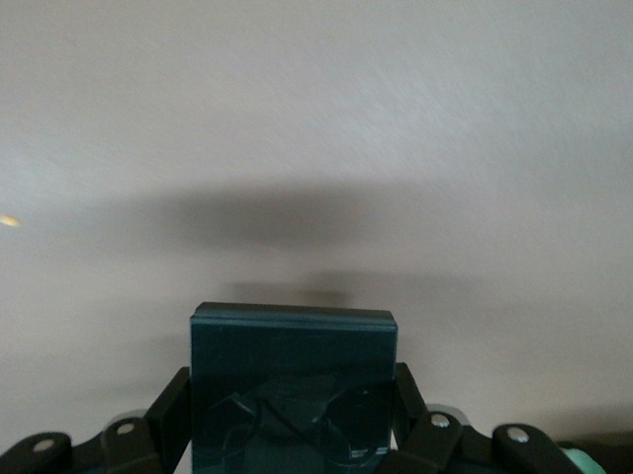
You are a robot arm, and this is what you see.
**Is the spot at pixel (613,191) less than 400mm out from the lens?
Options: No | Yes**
Yes

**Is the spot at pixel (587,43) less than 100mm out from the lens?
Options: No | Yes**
No

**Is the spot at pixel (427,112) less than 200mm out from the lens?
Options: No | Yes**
Yes

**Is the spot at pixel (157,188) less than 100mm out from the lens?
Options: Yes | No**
No

